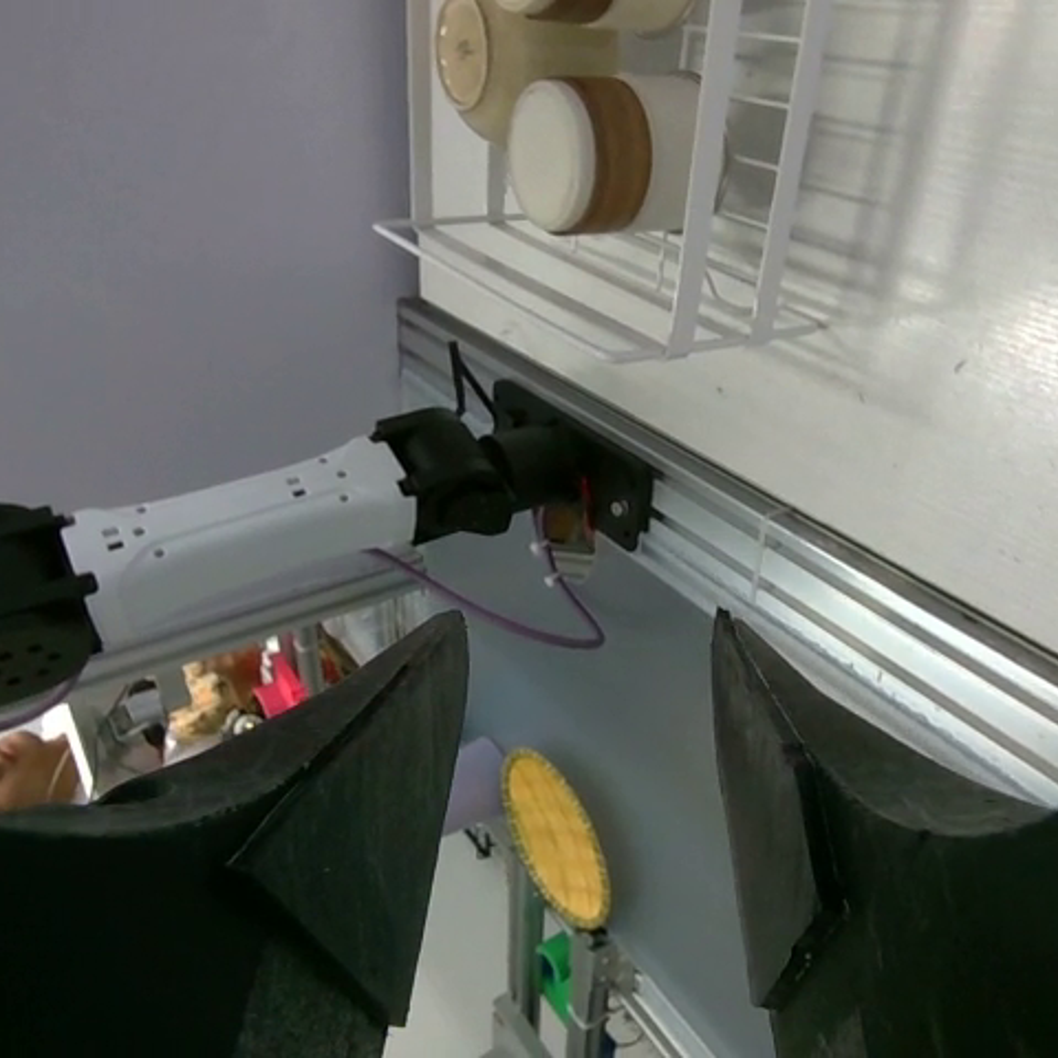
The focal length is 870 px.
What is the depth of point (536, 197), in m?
0.404
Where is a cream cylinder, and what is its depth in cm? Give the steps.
Location: (602, 144)
Endpoints: (603, 78), (603, 232)
Size in the image = 232 − 78 = 154 px
True size ≈ 6.6 cm
Distance from the camera = focal length × true size / size in the image = 870 × 6.6 / 154 = 37.3 cm
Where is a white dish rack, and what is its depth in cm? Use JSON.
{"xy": [739, 243], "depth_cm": 48.5}
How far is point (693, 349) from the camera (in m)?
0.398
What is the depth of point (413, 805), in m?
0.110
